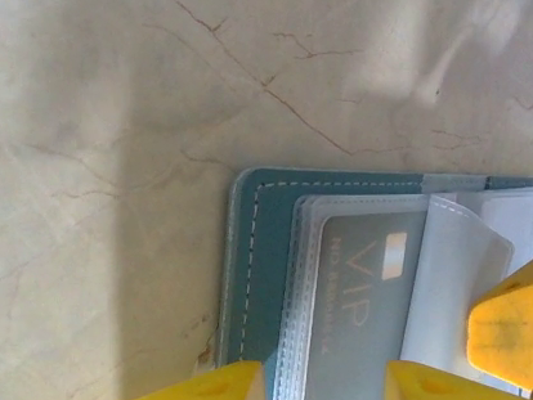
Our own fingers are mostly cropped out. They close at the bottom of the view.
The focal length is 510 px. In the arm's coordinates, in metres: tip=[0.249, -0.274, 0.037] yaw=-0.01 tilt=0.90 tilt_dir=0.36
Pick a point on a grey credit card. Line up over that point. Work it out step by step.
Grey credit card: at (368, 256)
Spot straight below the gripper: (277, 367)
Gap right in the picture ≈ 0.026 m
Gap up in the picture ≈ 0.017 m
Picture right, in the arm's axes = (cos(yaw), sin(yaw)) = (cos(-0.01), sin(-0.01)) = (1.000, -0.010)
Picture up, in the arm's axes = (-sin(yaw), cos(yaw)) = (0.010, 1.000)
Move = gap right * picture right + gap up * picture up = 0.026 * (1.000, -0.010) + 0.017 * (0.010, 1.000) = (0.026, 0.017) m
New position = tip + move = (0.249, -0.274) + (0.026, 0.017) = (0.275, -0.257) m
Distance to move = sqrt(0.026^2 + 0.017^2) = 0.031 m
Already lined up (within 0.02 m)? 0.031 >= 0.02, so no
